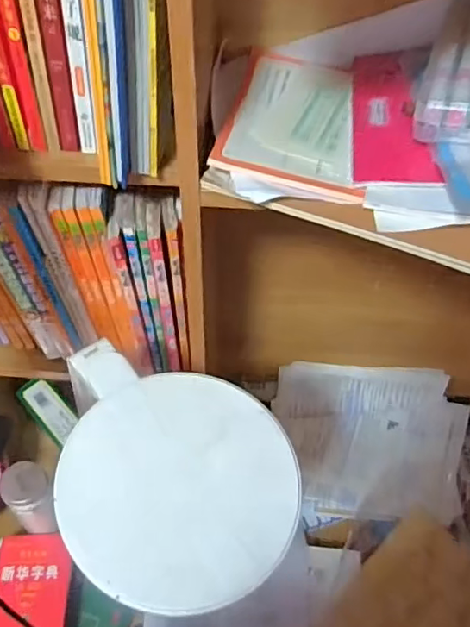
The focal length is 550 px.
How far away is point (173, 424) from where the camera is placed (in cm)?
40.2

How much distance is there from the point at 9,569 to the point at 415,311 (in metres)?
0.64

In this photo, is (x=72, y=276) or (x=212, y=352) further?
(x=212, y=352)

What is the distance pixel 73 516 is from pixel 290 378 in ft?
1.81

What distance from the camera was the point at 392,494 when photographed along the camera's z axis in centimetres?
80.2

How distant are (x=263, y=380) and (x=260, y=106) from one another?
19.20 inches

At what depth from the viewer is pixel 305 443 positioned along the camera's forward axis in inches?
33.19

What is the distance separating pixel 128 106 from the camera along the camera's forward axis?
0.40m

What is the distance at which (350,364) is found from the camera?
858mm

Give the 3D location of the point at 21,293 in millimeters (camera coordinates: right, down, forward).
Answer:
(-217, -19, 556)

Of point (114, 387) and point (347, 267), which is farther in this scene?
point (347, 267)

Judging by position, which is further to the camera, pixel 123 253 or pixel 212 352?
pixel 212 352

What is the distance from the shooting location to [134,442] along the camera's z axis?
39.2cm

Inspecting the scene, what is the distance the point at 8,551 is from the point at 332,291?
56.0 cm

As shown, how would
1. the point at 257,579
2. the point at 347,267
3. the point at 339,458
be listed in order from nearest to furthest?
the point at 257,579 → the point at 347,267 → the point at 339,458

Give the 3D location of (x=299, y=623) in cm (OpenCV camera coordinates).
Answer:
(7.8, 37.4, 63.2)

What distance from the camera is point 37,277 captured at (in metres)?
0.53

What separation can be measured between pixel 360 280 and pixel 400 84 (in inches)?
11.72

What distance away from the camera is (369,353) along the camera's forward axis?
2.793 ft

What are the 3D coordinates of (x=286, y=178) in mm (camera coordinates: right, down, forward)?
(38, -99, 427)

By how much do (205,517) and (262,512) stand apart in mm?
40

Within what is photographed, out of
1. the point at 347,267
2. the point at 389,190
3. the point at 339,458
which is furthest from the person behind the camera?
the point at 339,458

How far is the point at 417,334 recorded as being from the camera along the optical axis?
0.81 meters
